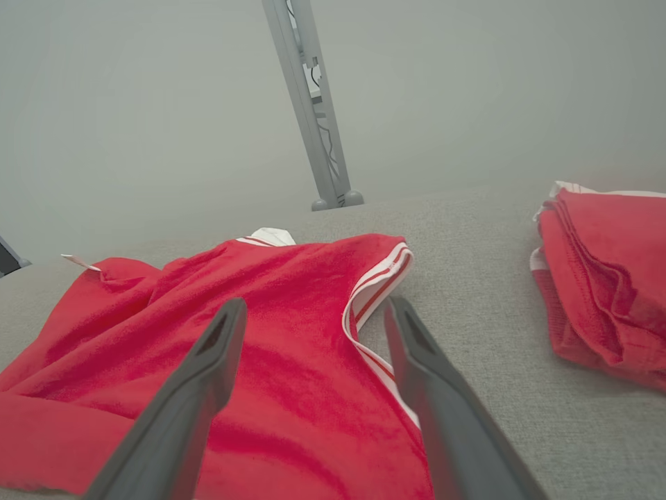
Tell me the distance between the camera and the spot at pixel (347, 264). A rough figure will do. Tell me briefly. 257mm, roughly.
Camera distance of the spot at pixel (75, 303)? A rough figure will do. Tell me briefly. Around 321mm.
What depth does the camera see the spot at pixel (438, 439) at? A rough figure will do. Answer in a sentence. The spot at pixel (438, 439) sits about 70mm away.
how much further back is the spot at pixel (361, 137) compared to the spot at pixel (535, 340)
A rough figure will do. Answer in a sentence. It's 468mm farther away.
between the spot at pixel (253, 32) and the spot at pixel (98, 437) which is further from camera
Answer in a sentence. The spot at pixel (253, 32) is farther.
